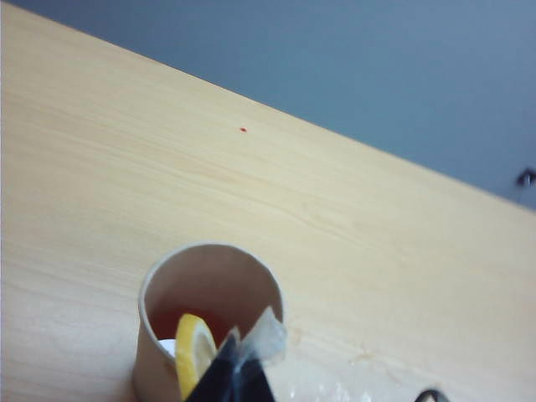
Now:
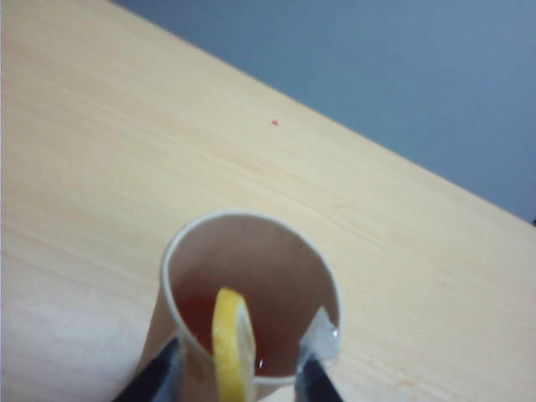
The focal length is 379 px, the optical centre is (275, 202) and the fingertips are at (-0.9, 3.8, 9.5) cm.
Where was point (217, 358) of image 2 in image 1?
[179, 369]
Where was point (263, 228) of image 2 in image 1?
[222, 253]
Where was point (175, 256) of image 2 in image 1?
[150, 289]
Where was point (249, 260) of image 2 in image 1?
[214, 277]
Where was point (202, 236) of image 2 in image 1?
[172, 266]
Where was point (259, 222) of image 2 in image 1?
[218, 249]
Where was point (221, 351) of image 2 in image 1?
[181, 364]
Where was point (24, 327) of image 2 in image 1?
[39, 345]
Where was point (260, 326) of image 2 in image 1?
[228, 324]
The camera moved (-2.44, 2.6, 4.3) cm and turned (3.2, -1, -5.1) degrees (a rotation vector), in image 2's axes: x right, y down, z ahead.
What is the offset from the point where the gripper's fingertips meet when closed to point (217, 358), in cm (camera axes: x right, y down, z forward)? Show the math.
In image 1: (179, 369)
Lens distortion: small
With the camera's turn undone = (179, 369) rotated by (-3.2, 1, 5.1) degrees = (168, 385)
Disparity in x = 168 - 217 = -49 px
Pixels from centre = 168 - 275 = -107 px
Depth = (focal length * move right - pixels from centre * move ahead) / disparity = (379 * (-2.44) - (-107) * 4.3) / (-49) = (-924.76 - (-460.1)) / (-49) = -464.66 / (-49) = 9.5 cm
Right of the camera = (x - centre x) * depth / focal length = (217 - 275) * 9.5 / 379 = -1.5 cm
Down from the camera = (y - centre y) * depth / focal length = (358 - 202) * 9.5 / 379 = 3.9 cm
From the fingertips = (right, down, depth) - fingertips = (-1.5, 3.9, 9.5) - (-0.9, 3.8, 9.5) = (-0.6, 0.1, 0.0) cm
Is that point where the fingertips would close? yes
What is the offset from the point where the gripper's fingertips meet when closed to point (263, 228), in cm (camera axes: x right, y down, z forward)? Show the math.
In image 1: (222, 253)
Lens distortion: small
With the camera's turn undone = (222, 253) rotated by (-3.2, 1, 5.1) degrees = (223, 270)
Disparity in y = 270 - 228 = 42 px
Pixels from centre = 270 - 202 = 68 px
Depth = (focal length * move down - pixels from centre * move ahead) / disparity = (379 * 2.6 - 68 * 4.3) / 42 = (985.4 - 292.4) / 42 = 693 / 42 = 16.5 cm
Right of the camera = (x - centre x) * depth / focal length = (263 - 275) * 16.5 / 379 = -0.5 cm
Down from the camera = (y - centre y) * depth / focal length = (228 - 202) * 16.5 / 379 = 1.1 cm
From the fingertips = (right, down, depth) - fingertips = (-0.5, 1.1, 16.5) - (-0.9, 3.8, 9.5) = (0.4, -2.7, 7.0) cm
Is that point where the fingertips would close? no
